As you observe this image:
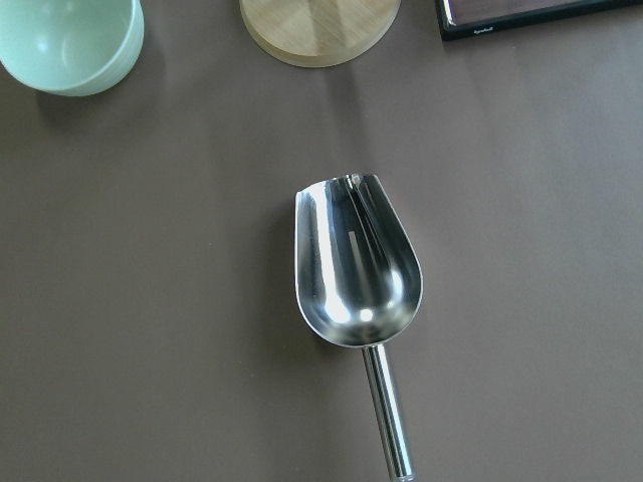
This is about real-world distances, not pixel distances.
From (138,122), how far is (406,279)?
0.946 ft

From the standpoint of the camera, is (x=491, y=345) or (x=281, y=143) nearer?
(x=491, y=345)

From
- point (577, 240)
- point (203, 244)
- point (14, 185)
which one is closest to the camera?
point (577, 240)

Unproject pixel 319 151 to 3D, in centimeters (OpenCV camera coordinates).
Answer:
(-0.2, -7.8, 41.2)

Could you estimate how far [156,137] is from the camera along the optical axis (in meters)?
0.43

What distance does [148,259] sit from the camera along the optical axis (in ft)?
1.39

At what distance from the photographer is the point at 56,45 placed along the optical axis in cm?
43.7

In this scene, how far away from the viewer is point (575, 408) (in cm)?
36.1

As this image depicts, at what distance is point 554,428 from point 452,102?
277 mm

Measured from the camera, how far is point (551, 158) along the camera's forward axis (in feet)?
1.26

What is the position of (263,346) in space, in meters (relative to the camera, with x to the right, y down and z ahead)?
(-0.051, 0.093, 0.400)

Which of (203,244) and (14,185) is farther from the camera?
(14,185)

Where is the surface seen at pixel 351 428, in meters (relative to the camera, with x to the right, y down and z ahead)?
(0.023, 0.156, 0.383)

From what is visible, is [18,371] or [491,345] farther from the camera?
[18,371]

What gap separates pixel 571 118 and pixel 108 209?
0.41m

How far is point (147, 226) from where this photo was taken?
0.43m

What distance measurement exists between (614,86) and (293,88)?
0.887 feet

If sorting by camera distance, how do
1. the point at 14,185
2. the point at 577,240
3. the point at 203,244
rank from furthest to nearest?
the point at 14,185
the point at 203,244
the point at 577,240

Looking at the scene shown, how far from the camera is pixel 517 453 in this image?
0.36 metres

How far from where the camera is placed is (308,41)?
412 millimetres

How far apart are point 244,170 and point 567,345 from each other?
0.31 metres

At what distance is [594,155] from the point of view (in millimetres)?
379

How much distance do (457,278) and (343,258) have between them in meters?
0.10
